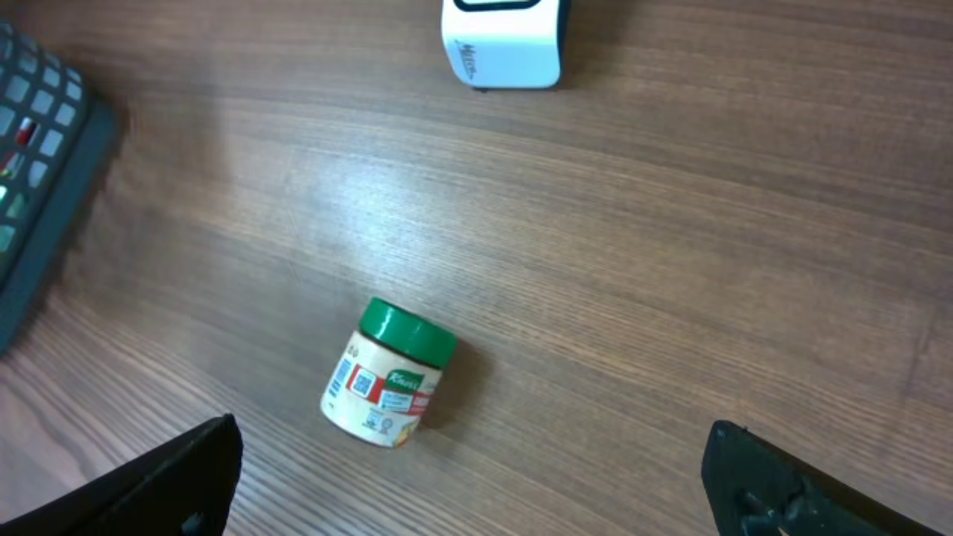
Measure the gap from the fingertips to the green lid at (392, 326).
approximately 21.3 centimetres

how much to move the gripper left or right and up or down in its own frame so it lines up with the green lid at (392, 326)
5.1 centimetres to the left / 8.9 centimetres down

